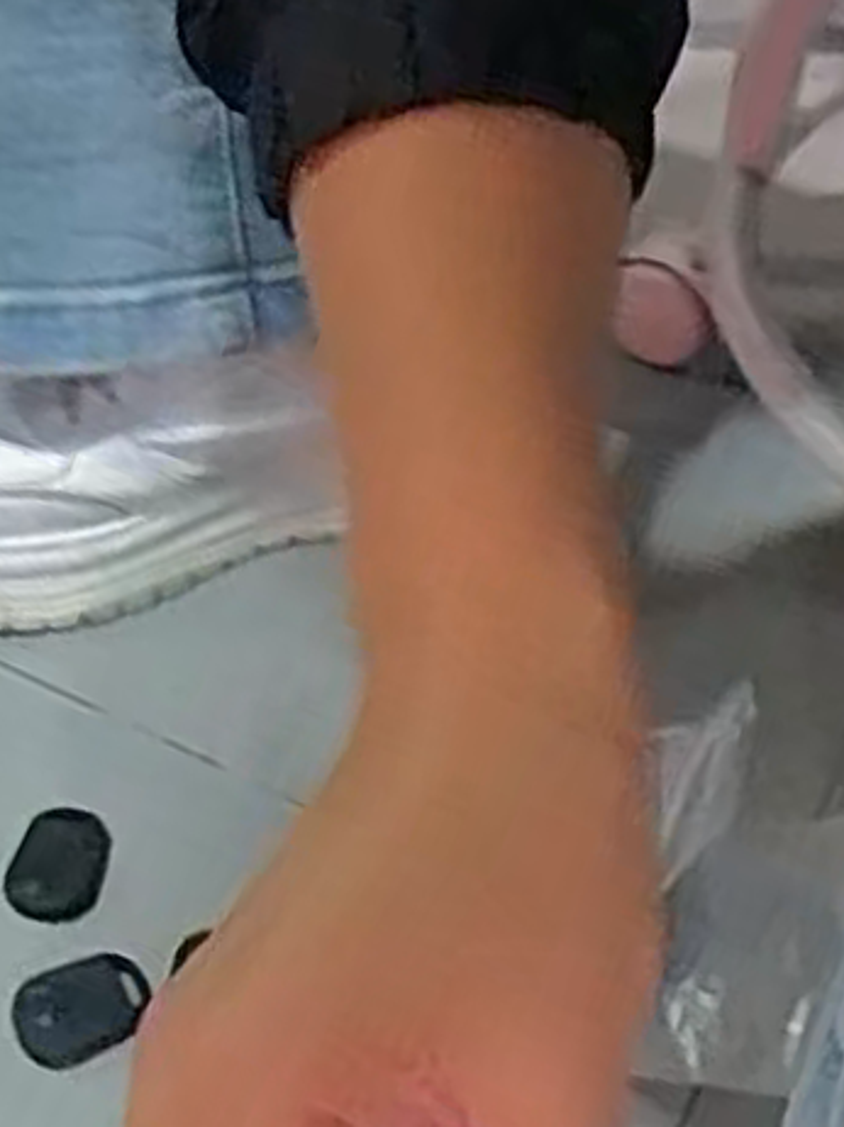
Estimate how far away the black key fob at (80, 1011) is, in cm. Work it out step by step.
Edges: (16, 1040), (144, 976)
Actual span ≈ 4.2 cm
Span in pixels = √((144 - 16)² + (1040 - 976)²) = 143 px
Focal length ≈ 1640 px
Depth = focal length × actual span / span in pixels = 1640 × 4.2 / 143 = 48.2 cm
